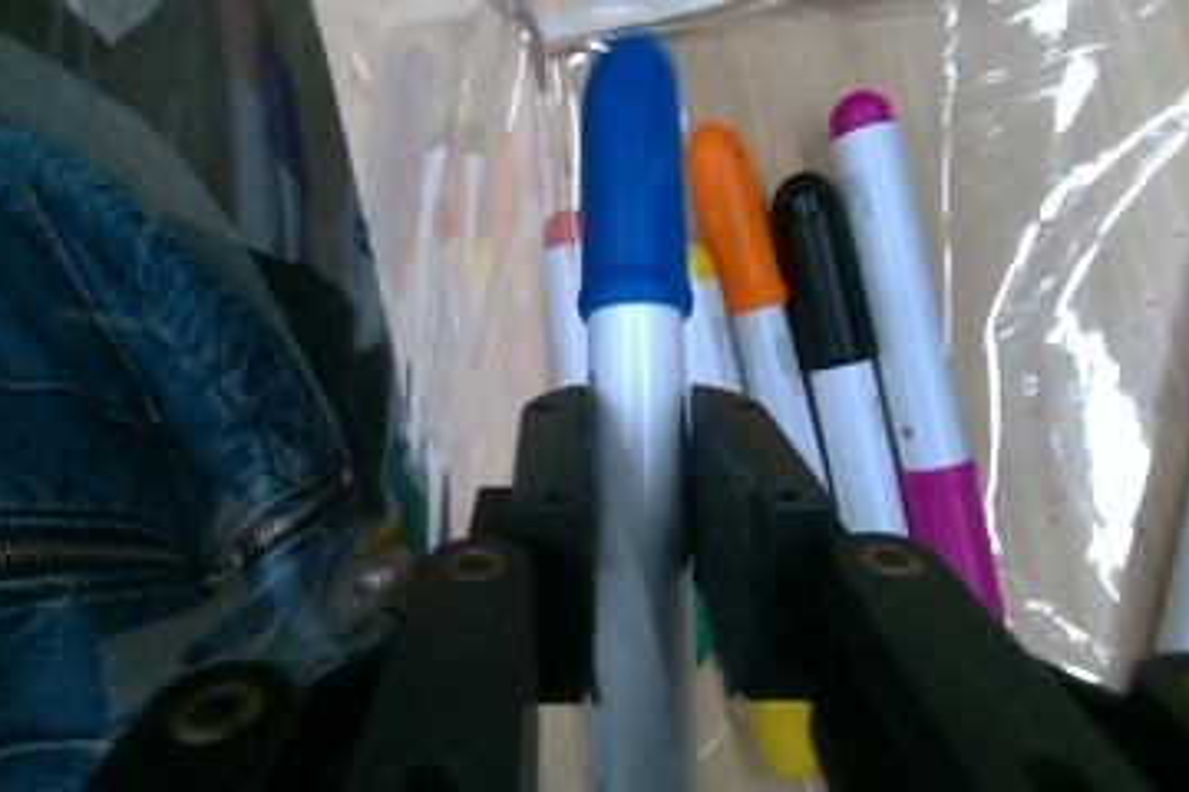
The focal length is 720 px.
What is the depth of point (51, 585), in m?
0.176
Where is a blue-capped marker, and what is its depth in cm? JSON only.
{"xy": [632, 301], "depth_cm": 11.3}
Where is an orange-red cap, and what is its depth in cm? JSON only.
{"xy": [731, 216], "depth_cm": 17.0}
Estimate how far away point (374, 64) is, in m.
0.198
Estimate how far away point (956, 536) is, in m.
0.164
